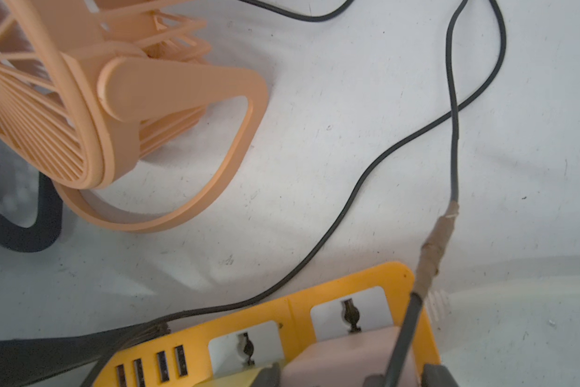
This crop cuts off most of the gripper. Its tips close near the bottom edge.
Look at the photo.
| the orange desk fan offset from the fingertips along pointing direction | 0.042 meters |
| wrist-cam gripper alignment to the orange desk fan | 0.082 meters left, 0.076 meters up |
